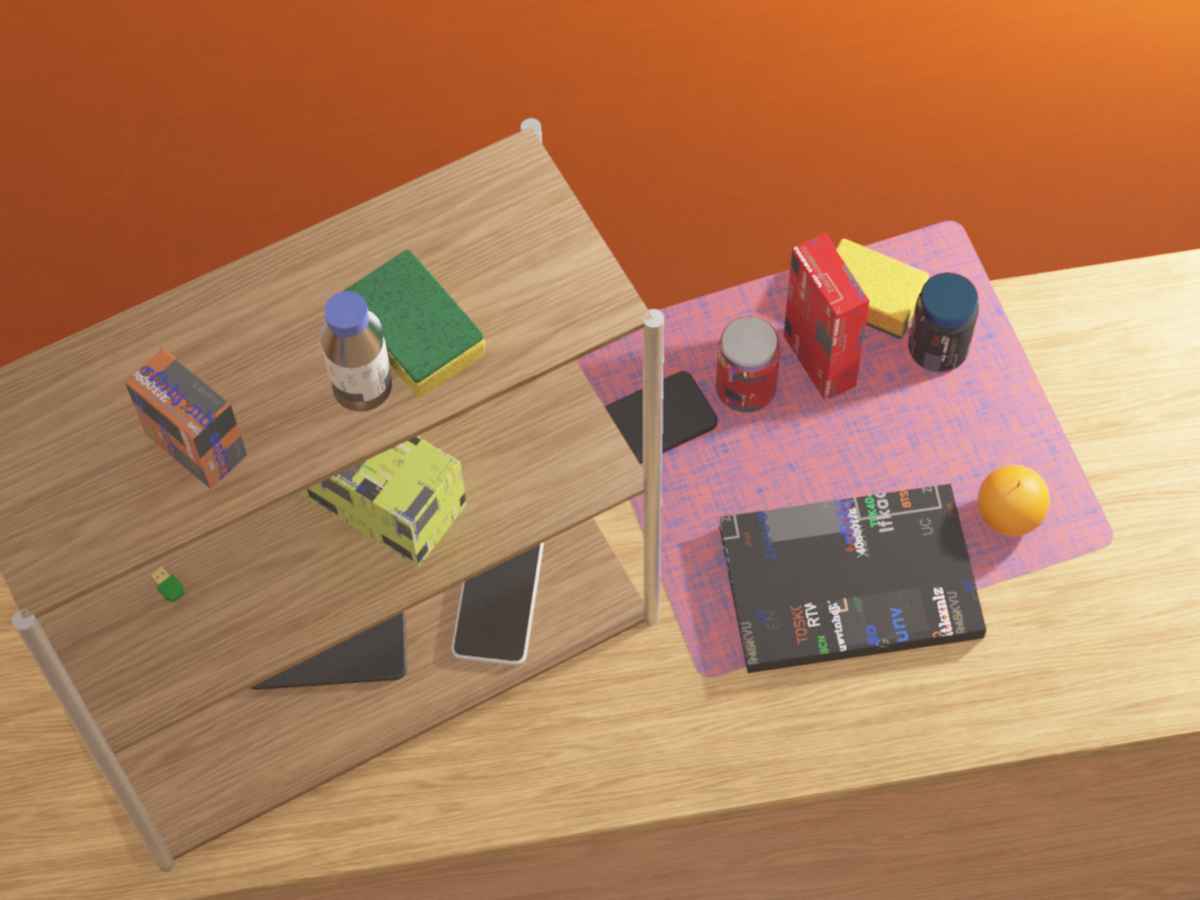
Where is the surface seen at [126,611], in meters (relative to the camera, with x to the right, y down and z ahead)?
(-0.394, 0.134, 1.997)

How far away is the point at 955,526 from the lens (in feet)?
7.592

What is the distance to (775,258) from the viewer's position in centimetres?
297.9

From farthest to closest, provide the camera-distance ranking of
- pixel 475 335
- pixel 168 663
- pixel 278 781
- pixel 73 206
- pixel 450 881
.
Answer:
1. pixel 450 881
2. pixel 73 206
3. pixel 278 781
4. pixel 168 663
5. pixel 475 335

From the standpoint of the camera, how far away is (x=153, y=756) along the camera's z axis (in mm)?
2235

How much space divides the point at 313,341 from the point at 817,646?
2.243 feet

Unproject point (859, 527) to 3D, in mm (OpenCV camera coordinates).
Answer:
(250, 75, 2315)

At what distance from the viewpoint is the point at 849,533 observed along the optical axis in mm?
2312

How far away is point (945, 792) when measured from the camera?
3046 millimetres

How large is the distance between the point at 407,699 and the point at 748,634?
0.327m

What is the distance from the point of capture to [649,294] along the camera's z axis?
3006 mm

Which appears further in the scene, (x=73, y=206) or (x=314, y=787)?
(x=73, y=206)

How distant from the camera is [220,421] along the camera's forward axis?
5.509ft

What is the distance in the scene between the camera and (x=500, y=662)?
226.6cm

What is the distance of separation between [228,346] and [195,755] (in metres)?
0.584

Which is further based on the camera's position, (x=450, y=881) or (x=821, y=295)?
(x=450, y=881)

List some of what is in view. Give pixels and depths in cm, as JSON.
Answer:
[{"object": "bottle", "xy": [355, 353], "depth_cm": 168.9}, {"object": "phone", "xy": [498, 611], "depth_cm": 228.8}]

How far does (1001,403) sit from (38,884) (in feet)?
3.400
